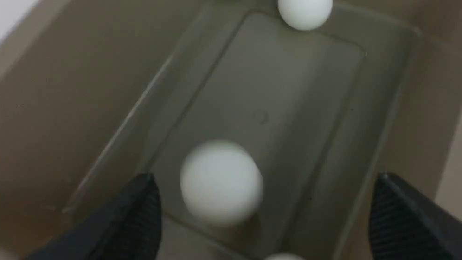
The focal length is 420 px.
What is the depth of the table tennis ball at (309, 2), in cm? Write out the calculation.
Real span ≈ 3.8 cm
Opposite edges: (278, 2), (332, 2)
Span in pixels = 332 - 278 = 54 px
Depth = focal length * real span / span in pixels = 420 * 3.8 / 54 = 29.6 cm
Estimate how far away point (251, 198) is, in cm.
21.2
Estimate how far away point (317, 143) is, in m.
0.264
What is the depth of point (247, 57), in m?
0.299
